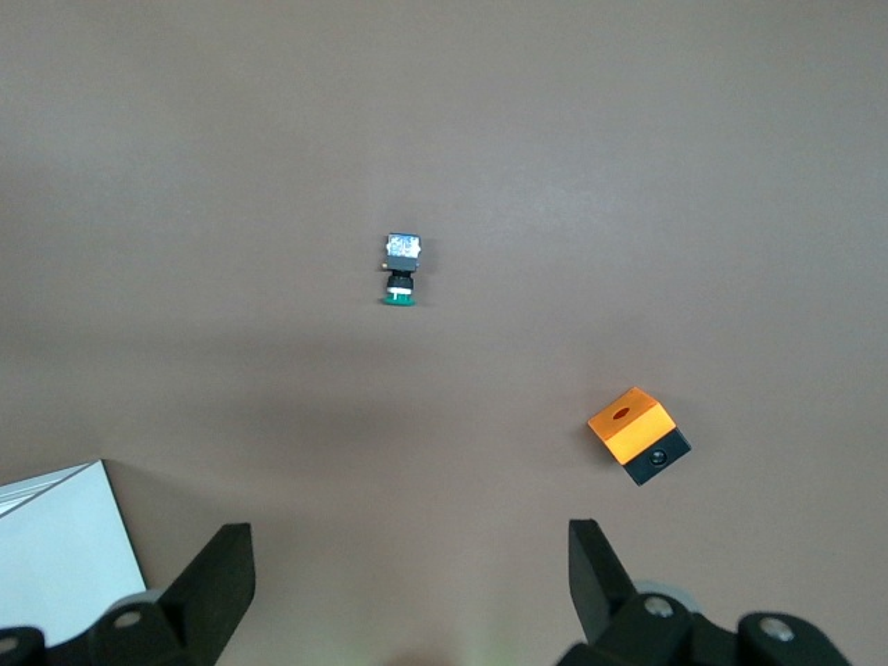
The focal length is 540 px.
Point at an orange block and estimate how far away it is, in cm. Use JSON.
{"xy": [633, 422], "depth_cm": 57.1}
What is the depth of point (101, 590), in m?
0.597
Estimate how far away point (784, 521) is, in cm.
66.8
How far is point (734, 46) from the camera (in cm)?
58.0
